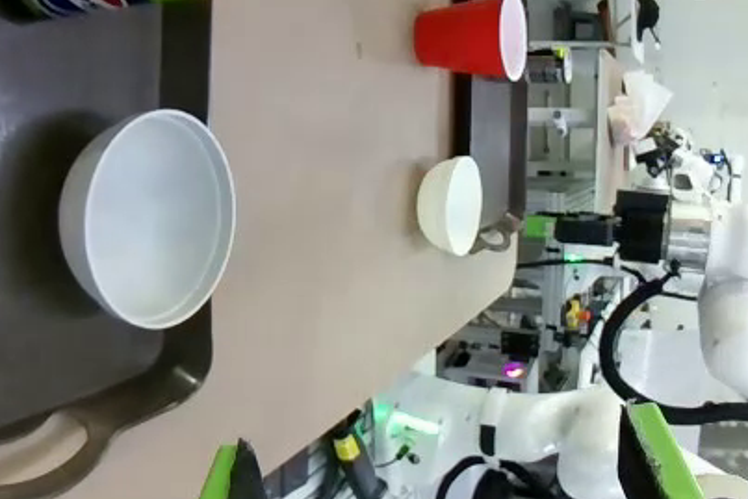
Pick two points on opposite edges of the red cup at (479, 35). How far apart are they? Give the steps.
True size ≈ 12.5 cm
Edges: (414, 35), (526, 35)
Apparent size = 526 - 414 = 112 px
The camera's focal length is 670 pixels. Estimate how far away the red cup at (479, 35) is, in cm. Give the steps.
Distance from the camera = focal length · true size / apparent size = 670 · 12.5 / 112 = 74.8 cm
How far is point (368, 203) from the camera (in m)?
0.659
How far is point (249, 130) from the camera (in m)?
0.479
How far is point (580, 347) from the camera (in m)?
2.709
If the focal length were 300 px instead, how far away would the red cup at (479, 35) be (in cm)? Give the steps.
Distance from the camera = focal length · true size / apparent size = 300 · 12.5 / 112 = 33.5 cm
